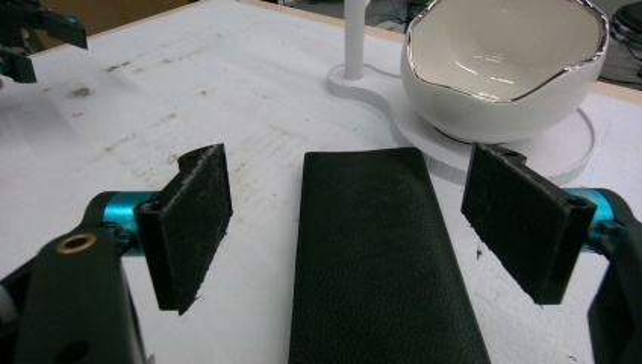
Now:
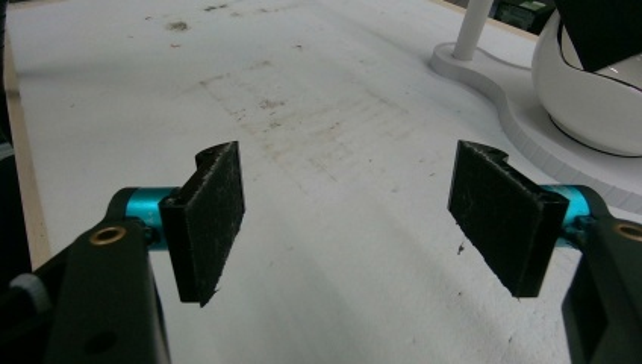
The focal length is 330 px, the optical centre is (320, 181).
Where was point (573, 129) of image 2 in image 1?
[445, 131]
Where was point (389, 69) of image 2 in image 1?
[290, 99]
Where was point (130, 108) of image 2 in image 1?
[32, 190]
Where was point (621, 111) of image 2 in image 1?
[469, 113]
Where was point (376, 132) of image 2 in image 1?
[279, 166]
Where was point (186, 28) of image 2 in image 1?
[89, 93]
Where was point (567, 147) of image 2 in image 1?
[445, 147]
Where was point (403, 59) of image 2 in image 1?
[303, 87]
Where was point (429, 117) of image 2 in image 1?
[328, 140]
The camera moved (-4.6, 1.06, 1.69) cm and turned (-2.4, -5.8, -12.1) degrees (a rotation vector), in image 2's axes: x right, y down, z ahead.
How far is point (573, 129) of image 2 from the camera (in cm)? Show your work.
In image 1: (445, 131)
Lens distortion: small
With the camera's turn undone = (445, 131) rotated by (2.4, 5.8, 12.1) degrees = (495, 147)
Shift in x = 495 - 573 = -78 px
Pixels from centre = 495 - 320 = 175 px
Depth = (focal length * move right - pixels from centre * move ahead) / shift = (330 * (-4.6) - 175 * 1.69) / (-78) = (-1518 - 295.75) / (-78) = -1813.75 / (-78) = 23.3 cm
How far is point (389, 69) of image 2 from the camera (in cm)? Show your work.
In image 1: (290, 99)
Lens distortion: small
With the camera's turn undone = (290, 99) rotated by (2.4, 5.8, 12.1) degrees = (343, 83)
Shift in x = 343 - 389 = -46 px
Pixels from centre = 343 - 320 = 23 px
Depth = (focal length * move right - pixels from centre * move ahead) / shift = (330 * (-4.6) - 23 * 1.69) / (-46) = (-1518 - 38.87) / (-46) = -1556.87 / (-46) = 33.8 cm
